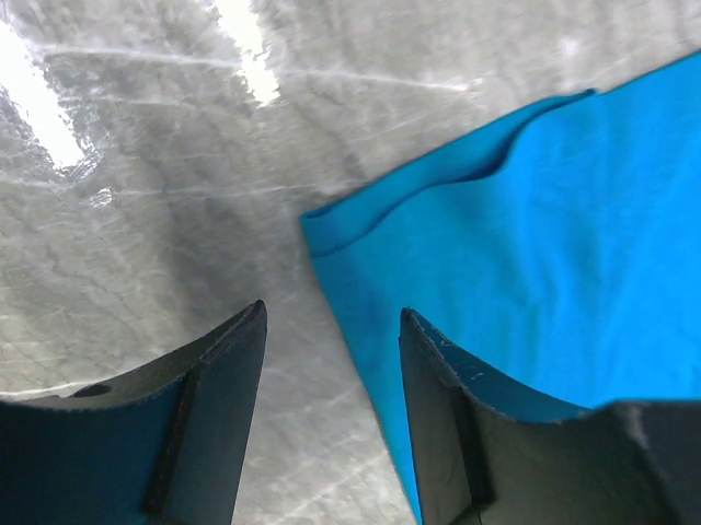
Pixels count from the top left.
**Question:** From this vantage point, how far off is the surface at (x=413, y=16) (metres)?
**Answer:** 0.133 metres

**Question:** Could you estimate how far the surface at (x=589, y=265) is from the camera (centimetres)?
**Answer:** 20.1 centimetres

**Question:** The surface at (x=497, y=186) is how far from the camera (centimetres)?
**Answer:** 16.5 centimetres

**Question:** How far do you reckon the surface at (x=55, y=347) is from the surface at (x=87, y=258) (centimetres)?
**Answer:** 3.3 centimetres

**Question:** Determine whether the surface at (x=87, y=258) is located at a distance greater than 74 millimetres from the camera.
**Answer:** Yes

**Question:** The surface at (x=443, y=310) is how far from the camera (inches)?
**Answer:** 7.2 inches

